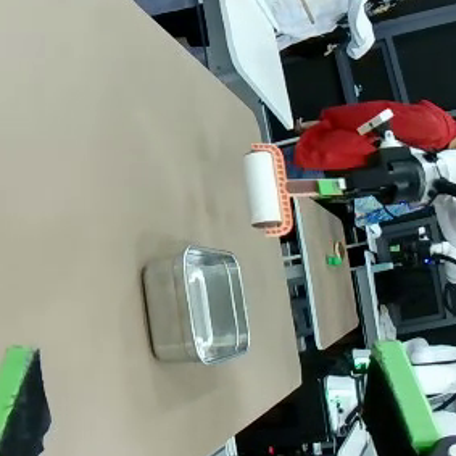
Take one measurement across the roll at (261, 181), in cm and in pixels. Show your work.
Real size: about 10.2 cm
Edges: (257, 152), (267, 226)
Size in the image = sqrt((267 - 257)^2 + (226 - 152)^2) = 75 px
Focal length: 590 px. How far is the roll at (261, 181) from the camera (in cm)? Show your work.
Distance = focal length * real size / size in the image = 590 * 10.2 / 75 = 80.2 cm
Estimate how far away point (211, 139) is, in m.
0.937
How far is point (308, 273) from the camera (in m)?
2.086
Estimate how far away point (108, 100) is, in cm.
62.6
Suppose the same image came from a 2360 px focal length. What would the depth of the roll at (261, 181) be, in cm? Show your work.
Distance = focal length * real size / size in the image = 2360 * 10.2 / 75 = 321.0 cm
